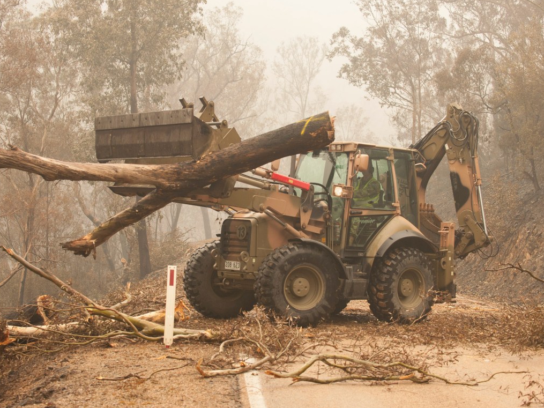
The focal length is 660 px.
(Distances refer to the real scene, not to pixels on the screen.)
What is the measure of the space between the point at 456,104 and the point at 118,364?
851 cm

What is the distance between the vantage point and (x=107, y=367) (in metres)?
7.09

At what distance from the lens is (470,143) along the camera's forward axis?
1275 centimetres

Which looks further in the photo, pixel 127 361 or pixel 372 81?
pixel 372 81

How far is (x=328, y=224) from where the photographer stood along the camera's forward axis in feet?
35.4

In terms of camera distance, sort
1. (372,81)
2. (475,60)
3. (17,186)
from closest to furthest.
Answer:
(475,60) → (17,186) → (372,81)

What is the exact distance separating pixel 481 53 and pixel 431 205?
2163 cm

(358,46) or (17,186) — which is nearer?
(17,186)

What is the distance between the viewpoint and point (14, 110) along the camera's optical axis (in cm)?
3817

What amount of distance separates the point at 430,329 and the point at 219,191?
378 cm

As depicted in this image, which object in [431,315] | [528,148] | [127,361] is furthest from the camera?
[528,148]

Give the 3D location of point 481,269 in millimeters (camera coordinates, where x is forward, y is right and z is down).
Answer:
(23166, 7345, 2317)

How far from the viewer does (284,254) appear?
9586 millimetres

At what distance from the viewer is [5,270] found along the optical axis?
3564 cm

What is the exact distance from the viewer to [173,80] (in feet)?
117

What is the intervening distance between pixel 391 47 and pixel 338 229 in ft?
129

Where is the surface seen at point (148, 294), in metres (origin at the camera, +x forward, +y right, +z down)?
(14.25, -2.68, 1.95)

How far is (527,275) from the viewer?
64.1 ft

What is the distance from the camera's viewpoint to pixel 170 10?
3337 centimetres

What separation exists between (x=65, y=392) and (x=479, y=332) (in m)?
6.38

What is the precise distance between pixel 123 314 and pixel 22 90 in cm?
3124

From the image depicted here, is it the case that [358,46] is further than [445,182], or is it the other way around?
[358,46]

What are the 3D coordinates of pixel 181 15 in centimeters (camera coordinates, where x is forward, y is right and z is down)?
(3408, -466, -973)
